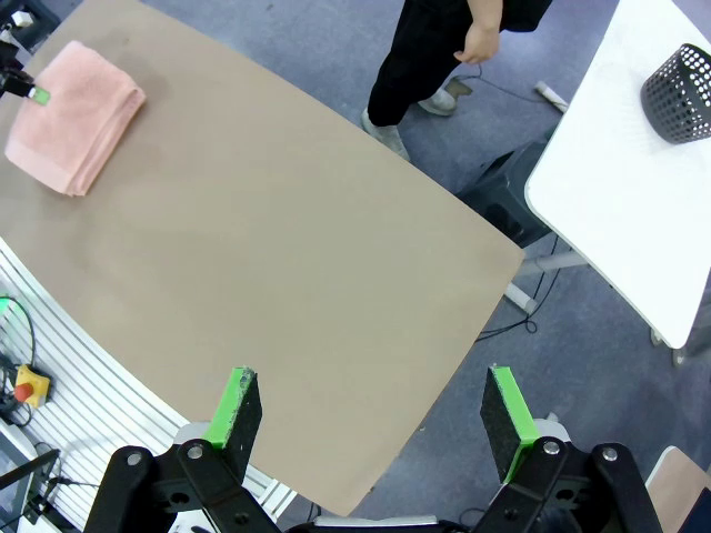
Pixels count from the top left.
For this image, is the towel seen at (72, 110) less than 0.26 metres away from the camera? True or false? False
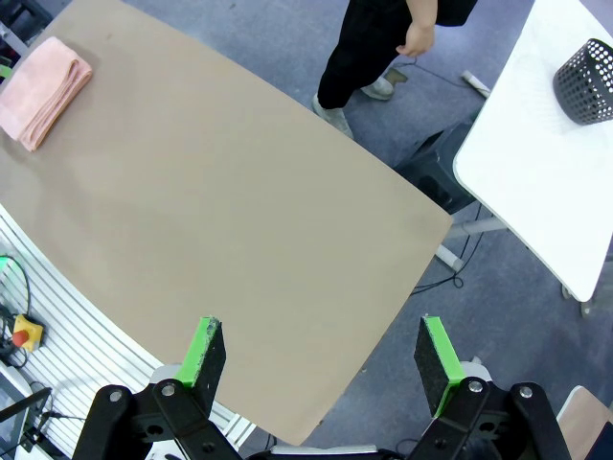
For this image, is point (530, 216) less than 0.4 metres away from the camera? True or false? False
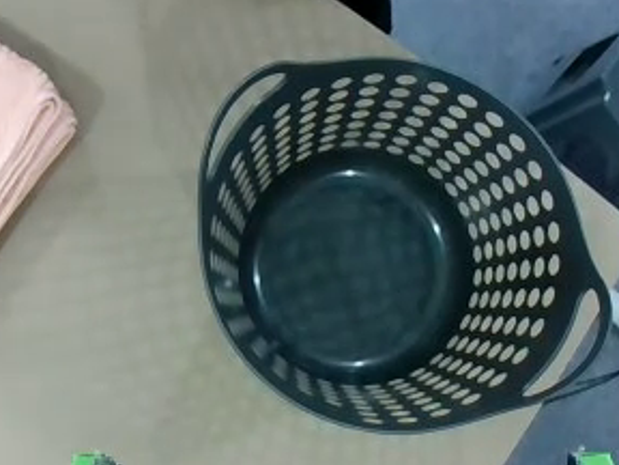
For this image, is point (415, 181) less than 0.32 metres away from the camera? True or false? False
